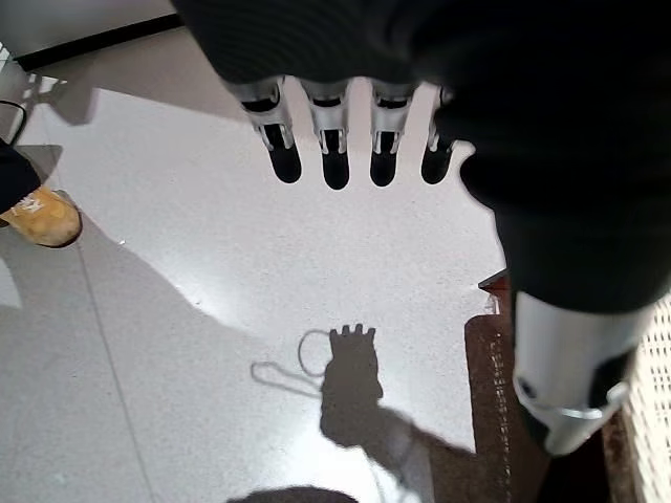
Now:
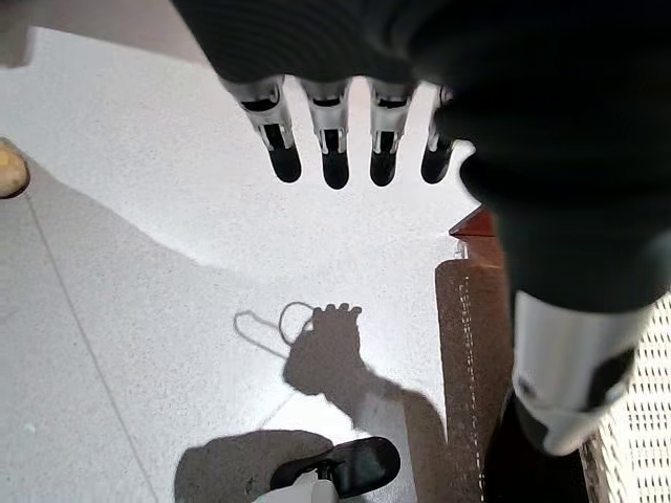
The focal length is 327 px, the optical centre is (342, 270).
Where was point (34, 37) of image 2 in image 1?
[96, 97]
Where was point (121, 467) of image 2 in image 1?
out of view
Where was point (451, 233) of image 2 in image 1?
[481, 286]
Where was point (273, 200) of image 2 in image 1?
[303, 251]
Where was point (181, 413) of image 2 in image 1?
[204, 470]
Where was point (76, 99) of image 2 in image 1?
[128, 155]
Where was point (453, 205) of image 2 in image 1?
[483, 257]
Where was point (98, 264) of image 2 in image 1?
[136, 313]
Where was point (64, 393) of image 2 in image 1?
[94, 442]
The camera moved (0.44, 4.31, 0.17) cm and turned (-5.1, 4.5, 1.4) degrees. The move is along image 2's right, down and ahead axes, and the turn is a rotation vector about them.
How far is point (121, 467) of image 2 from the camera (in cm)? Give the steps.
Same point in image 1: out of view, so can't triangulate
Depth ≈ 45.1 cm
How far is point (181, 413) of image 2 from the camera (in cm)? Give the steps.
Same point in image 1: (204, 470)
Lens distortion: small
Without the rotation = (204, 470) rotated by (5.1, -4.5, -1.4) degrees = (185, 442)
Parallax in y = 442 − 413 = 29 px
Pixels from centre = 442 − 270 = 172 px
Depth = (focal length × move down − pixels from centre × move ahead) / parallax = (327 × 4.31 − 172 × 0.17) / 29 = (1409.37 − 29.24) / 29 = 1380.13 / 29 = 47.6 cm
